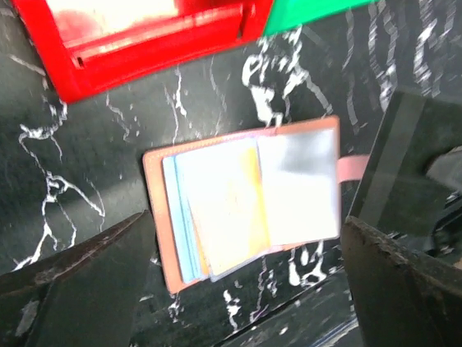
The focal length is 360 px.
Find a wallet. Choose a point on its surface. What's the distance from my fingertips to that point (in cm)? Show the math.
Where the fingertips would meet: at (244, 218), depth: about 14.9 cm
Wallet: at (242, 185), depth: about 26.1 cm
Forward = object depth - fingertip depth = 26.1 - 14.9 = 11.2 cm
Right of the fingertips: about -0.3 cm
Down from the fingertips: about -1.1 cm
Total distance = sqrt(forward^2 + right^2 + down^2) = sqrt(11.2^2 + (-0.3)^2 + (-1.1)^2) = 11.3 cm
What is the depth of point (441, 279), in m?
0.077
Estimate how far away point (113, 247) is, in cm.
10.6
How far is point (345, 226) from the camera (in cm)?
14.3
